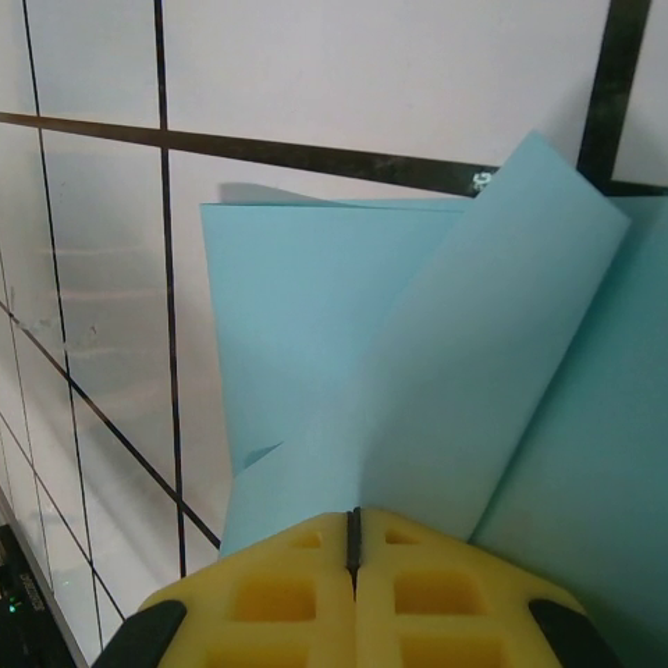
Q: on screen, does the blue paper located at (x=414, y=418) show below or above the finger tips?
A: above
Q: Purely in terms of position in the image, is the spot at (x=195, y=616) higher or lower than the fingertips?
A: lower
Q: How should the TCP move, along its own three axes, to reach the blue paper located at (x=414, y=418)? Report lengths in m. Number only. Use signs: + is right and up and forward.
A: [0.008, 0.026, -0.001]
